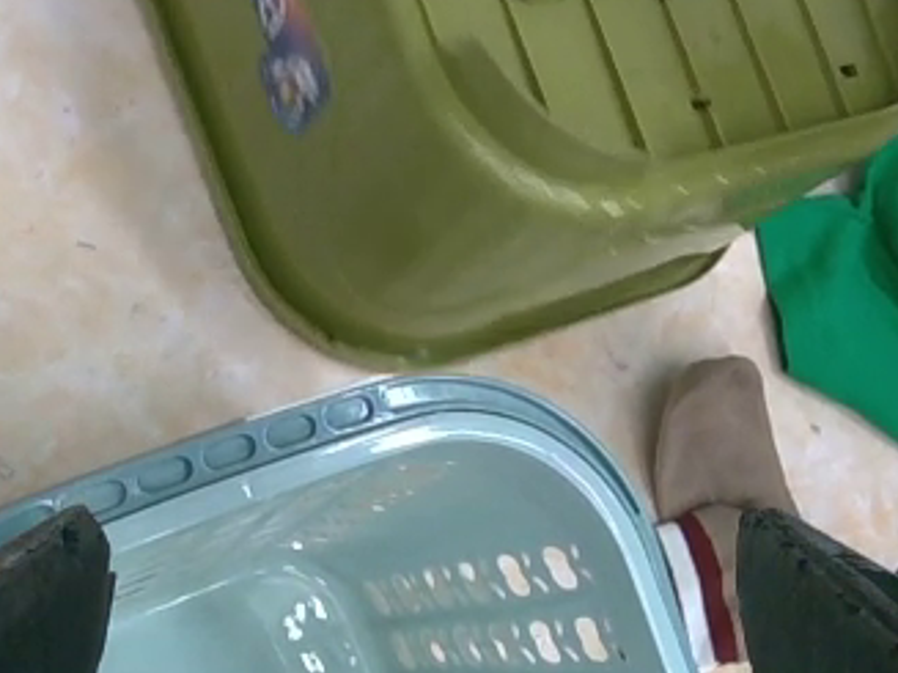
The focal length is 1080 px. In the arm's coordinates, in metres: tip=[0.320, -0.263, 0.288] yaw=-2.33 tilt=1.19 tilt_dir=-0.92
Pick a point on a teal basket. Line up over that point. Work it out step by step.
Teal basket: pixel (322, 421)
Spot straight below the gripper: (156, 651)
Error right in the picture ≈ 0.010 m
Error up in the picture ≈ 0.041 m
Picture right, in the arm's axes = (cos(yaw), sin(yaw)) = (cos(-2.33), sin(-2.33)) = (-0.688, -0.725)
Picture up, in the arm's axes = (-sin(yaw), cos(yaw)) = (0.725, -0.688)
Move = error right × picture right + error up × picture up = 0.010 × (-0.688, -0.725) + 0.041 × (0.725, -0.688) = (0.023, -0.035) m
Target = tip + move = (0.320, -0.263) + (0.023, -0.035) = (0.343, -0.298) m
Length of the move = √(0.023² + (-0.035)²) = 0.042 m
Lined up before the move (within 0.02 m)? 0.042 ≥ 0.02, so no
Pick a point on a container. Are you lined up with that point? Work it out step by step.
Container: pixel (542, 15)
Spot straight below the gripper: (156, 651)
Error right in the picture ≈ 0.086 m
Error up in the picture ≈ 0.190 m
Picture right, in the arm's axes = (cos(yaw), sin(yaw)) = (cos(-2.33), sin(-2.33)) = (-0.688, -0.725)
Picture up, in the arm's axes = (-sin(yaw), cos(yaw)) = (0.725, -0.688)
Move = error right × picture right + error up × picture up = 0.086 × (-0.688, -0.725) + 0.190 × (0.725, -0.688) = (0.079, -0.193) m
Target = tip + move = (0.320, -0.263) + (0.079, -0.193) = (0.399, -0.456) m
Length of the move = √(0.079² + (-0.193)²) = 0.209 m
Lined up (within 0.02 m)? 0.209 ≥ 0.02, so no
